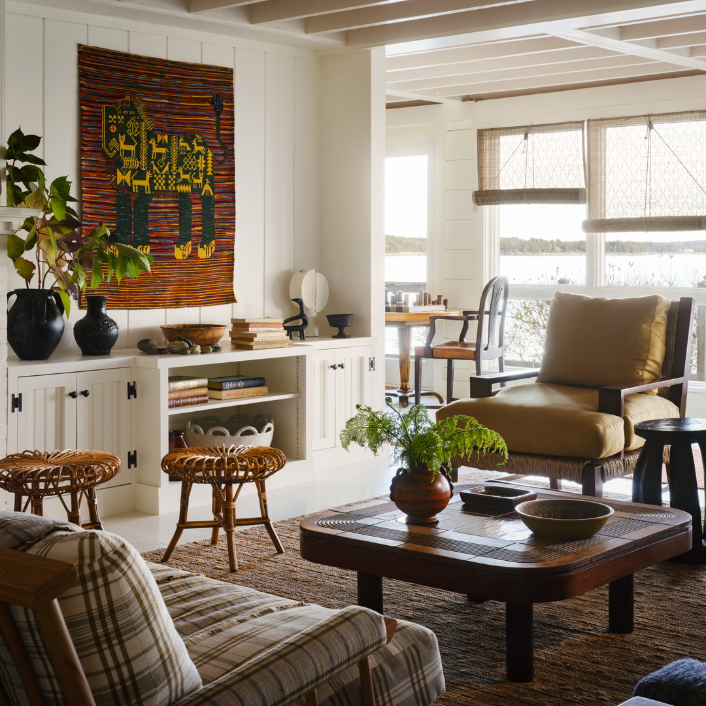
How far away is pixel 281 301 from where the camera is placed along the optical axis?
18.9 ft

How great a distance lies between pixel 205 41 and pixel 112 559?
14.6ft

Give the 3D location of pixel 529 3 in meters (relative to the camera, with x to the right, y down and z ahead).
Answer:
(0.92, -1.81, 4.83)

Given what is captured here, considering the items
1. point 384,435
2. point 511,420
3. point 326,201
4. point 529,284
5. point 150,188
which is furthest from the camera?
point 529,284

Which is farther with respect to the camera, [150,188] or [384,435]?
[150,188]

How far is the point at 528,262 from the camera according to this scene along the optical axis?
785cm

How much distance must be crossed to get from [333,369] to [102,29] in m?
2.21

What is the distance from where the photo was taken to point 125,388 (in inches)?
177

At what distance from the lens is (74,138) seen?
15.4ft

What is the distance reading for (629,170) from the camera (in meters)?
7.13

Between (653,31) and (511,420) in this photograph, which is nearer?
(511,420)

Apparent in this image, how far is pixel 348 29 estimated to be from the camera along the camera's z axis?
5.21 metres

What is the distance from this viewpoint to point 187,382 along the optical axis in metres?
4.71

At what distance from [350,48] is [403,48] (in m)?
0.32

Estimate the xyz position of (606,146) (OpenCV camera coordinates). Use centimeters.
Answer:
(197, -160, 725)

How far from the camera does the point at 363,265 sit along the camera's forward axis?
18.9ft

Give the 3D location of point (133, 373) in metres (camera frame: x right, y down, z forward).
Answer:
(-1.07, 0.10, 4.52)

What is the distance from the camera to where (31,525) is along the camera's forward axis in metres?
1.42

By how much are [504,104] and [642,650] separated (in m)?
5.83

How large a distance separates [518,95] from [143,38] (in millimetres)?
3716

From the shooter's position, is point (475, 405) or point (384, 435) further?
point (475, 405)

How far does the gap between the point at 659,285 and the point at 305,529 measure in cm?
513

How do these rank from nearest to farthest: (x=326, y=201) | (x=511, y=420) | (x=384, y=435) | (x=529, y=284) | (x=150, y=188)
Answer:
(x=384, y=435)
(x=511, y=420)
(x=150, y=188)
(x=326, y=201)
(x=529, y=284)
